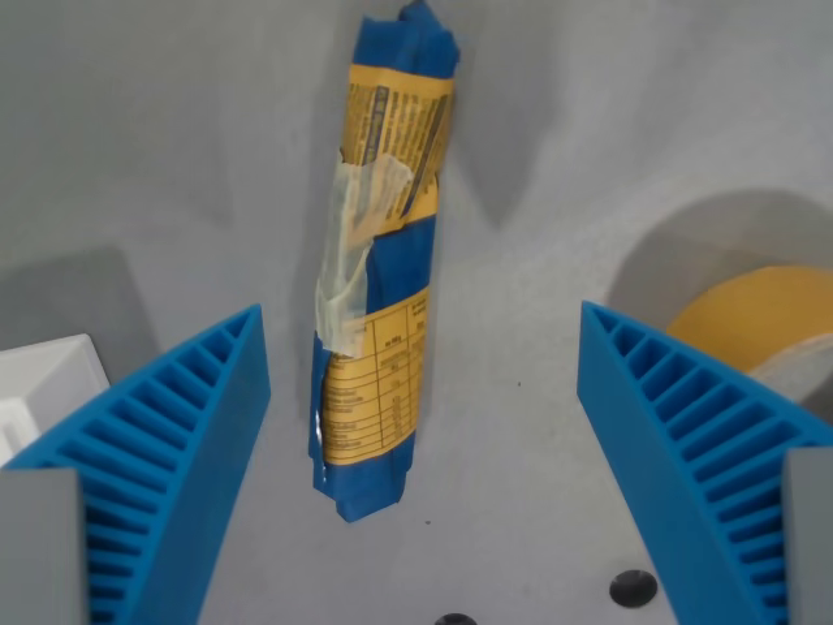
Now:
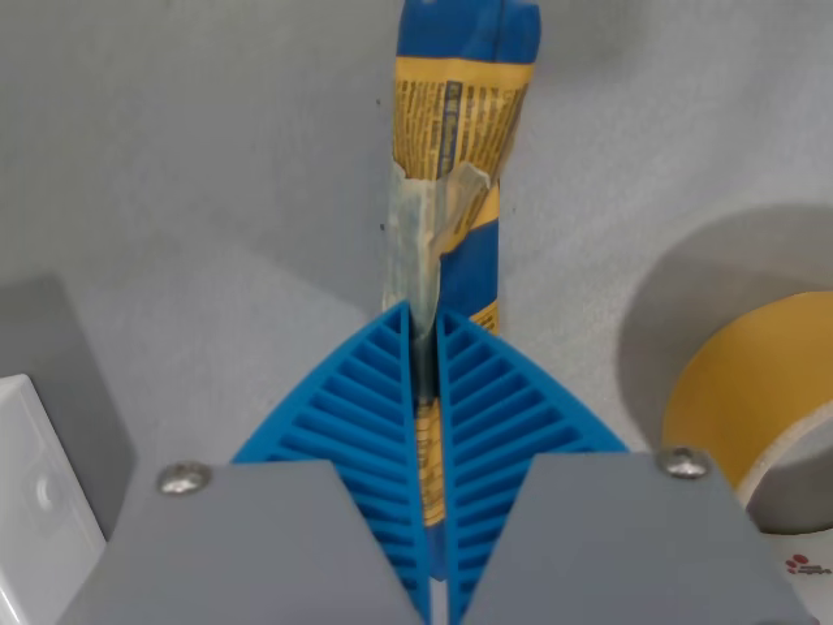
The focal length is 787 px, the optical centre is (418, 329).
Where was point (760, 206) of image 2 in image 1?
[730, 189]
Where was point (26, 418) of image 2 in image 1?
[87, 371]
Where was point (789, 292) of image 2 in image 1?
[755, 265]
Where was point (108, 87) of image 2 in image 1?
[168, 82]
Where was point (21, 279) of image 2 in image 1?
[86, 249]
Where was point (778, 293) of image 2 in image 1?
[746, 267]
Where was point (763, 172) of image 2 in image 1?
[732, 160]
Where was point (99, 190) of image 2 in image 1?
[157, 171]
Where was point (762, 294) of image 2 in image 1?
[731, 268]
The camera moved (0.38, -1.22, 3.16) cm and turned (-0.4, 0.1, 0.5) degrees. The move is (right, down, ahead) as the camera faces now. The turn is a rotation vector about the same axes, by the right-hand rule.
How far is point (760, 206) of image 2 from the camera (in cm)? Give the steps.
Same point in image 1: (730, 189)
Lens distortion: small
Without the rotation = (730, 189) rotated by (0.4, -0.1, -0.5) degrees = (728, 181)
Shift in x = 728 − 760 = -32 px
Pixels from centre = 728 − 418 = 310 px
Depth = (focal length × move right − pixels from centre × move ahead) ÷ shift = (787 × 0.38 − 310 × 3.16) ÷ (-32) = (299.06 − 979.6) ÷ (-32) = -680.54 ÷ (-32) = 21.3 cm
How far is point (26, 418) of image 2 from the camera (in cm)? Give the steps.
Same point in image 1: (87, 371)
Lens distortion: small
Without the rotation = (87, 371) rotated by (0.4, -0.1, -0.5) degrees = (86, 368)
Shift in x = 86 − 26 = 60 px
Pixels from centre = 86 − 418 = -332 px
Depth = (focal length × move right − pixels from centre × move ahead) ÷ shift = (787 × 0.38 − (-332) × 3.16) ÷ 60 = (299.06 − (-1049.12)) ÷ 60 = 1348.18 ÷ 60 = 22.5 cm
